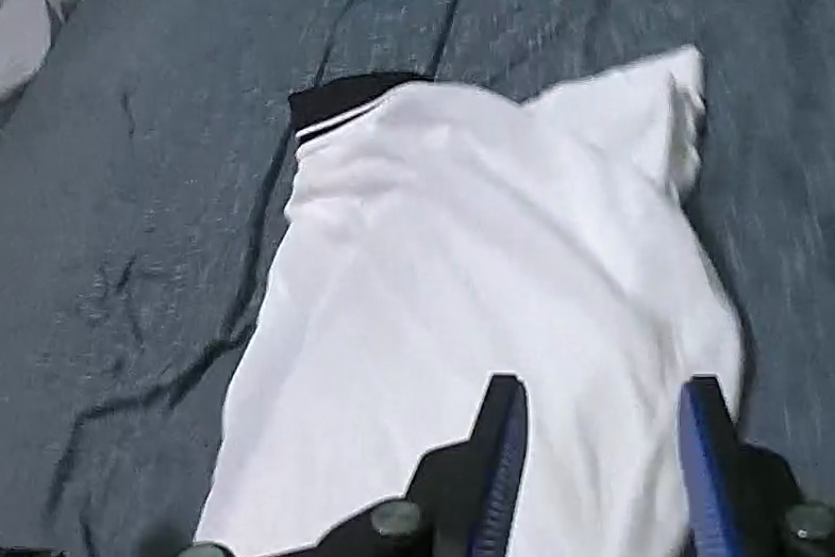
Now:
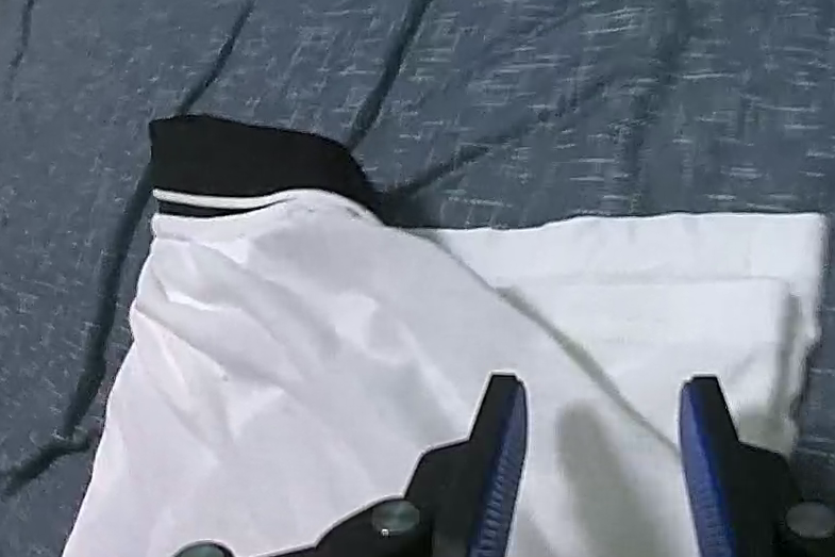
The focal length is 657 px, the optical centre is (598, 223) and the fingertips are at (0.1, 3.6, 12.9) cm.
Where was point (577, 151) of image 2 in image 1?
[556, 58]
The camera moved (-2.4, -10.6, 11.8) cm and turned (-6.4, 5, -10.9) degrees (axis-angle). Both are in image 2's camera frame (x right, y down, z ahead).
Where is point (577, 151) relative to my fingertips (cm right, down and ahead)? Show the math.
Match in image 1: (556, 58)
Lens distortion: small
Without the rotation = (556, 58) rotated by (6.4, -5, 10.9) degrees = (536, -35)
Parallax in y = -35 - 151 = -186 px
Pixels from centre = -35 - 223 = -258 px
Depth = (focal length * move down - pixels from centre * move ahead) / parallax = (657 * (-10.6) - (-258) * 11.8) / (-186) = (-6964.2 - (-3044.4)) / (-186) = -3919.8 / (-186) = 21.1 cm
Right of the camera = (x - centre x) * depth / focal length = (577 - 598) * 21.1 / 657 = -0.7 cm
Down from the camera = (y - centre y) * depth / focal length = (151 - 223) * 21.1 / 657 = -2.3 cm
Offset = (right, down, depth) - fingertips = (-0.7, -2.3, 21.1) - (0.1, 3.6, 12.9) = (-0.8, -5.9, 8.2) cm
Would the fingertips close on that exact spot? no
